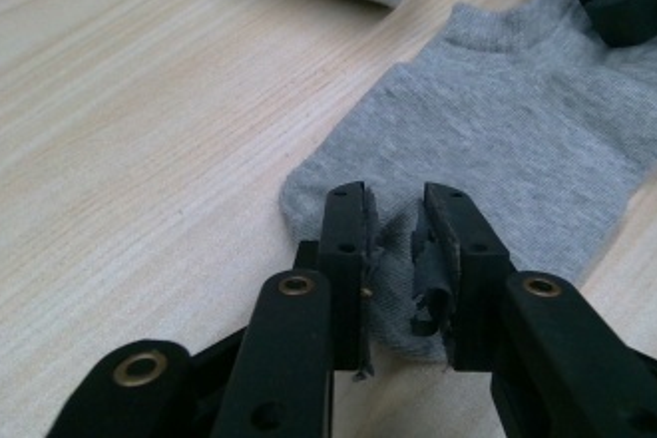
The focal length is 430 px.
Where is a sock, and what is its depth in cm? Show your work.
Position in the image: (530, 116)
Edge pixels: (397, 64), (596, 251)
Size in the image = √((596 - 397)² + (251 - 64)²) = 273 px
True size ≈ 7.7 cm
Distance from the camera = focal length × true size / size in the image = 430 × 7.7 / 273 = 12.1 cm
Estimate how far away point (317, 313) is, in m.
0.063
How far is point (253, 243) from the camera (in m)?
0.117
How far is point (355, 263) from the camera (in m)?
0.073
